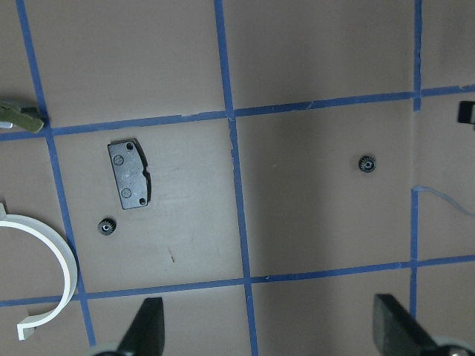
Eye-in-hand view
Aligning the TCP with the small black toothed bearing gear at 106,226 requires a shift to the left.
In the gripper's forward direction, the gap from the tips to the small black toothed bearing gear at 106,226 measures 30.8 cm.
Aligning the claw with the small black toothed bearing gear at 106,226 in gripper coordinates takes 19.7 cm to the left and 4.3 cm down.
